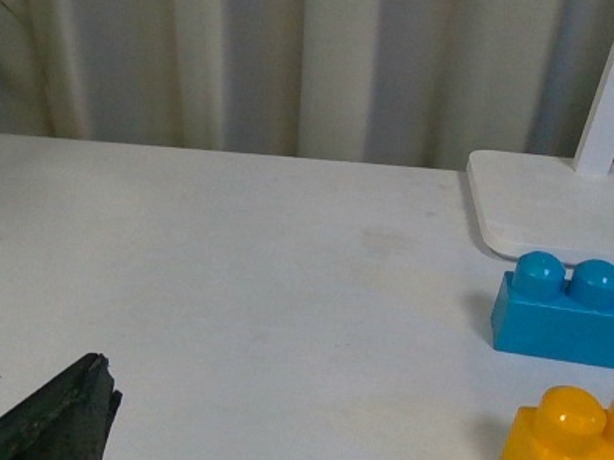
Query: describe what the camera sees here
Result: A mostly empty white table with a blue and a yellow-orange toy block on the right, a white base with a post behind them, a curtain at the back and a dark gripper tip at lower left.
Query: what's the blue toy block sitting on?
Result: The white tabletop
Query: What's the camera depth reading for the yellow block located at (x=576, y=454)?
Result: The distance between the lens and the yellow block located at (x=576, y=454) is 0.258 m.
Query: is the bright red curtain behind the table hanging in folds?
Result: It hangs in folds, but it's greyish beige, not red
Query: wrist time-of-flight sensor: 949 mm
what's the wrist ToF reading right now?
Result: The wrist time-of-flight sensor reads 949 mm.
